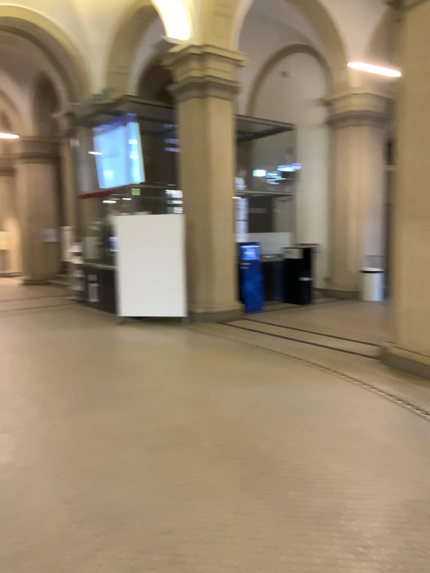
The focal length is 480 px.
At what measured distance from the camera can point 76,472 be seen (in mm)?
3207

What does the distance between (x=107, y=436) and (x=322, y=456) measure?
1.64 meters

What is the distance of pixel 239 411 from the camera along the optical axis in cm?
420

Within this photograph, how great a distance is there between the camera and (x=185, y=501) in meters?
2.83

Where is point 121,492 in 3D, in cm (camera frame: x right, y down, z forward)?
(-57, 130, 294)

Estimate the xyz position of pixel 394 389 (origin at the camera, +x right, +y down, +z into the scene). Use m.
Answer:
(1.75, 1.06, 4.66)

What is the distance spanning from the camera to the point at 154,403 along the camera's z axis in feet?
14.5

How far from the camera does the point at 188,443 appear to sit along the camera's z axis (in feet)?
11.8

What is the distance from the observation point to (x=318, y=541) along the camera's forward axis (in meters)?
2.45

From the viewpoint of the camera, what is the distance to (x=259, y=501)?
9.26ft

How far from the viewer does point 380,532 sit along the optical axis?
98.8 inches

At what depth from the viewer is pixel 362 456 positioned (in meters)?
3.35

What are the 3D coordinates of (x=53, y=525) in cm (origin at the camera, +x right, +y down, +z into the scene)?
(-88, 135, 262)

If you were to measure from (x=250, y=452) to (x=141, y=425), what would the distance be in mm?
1001
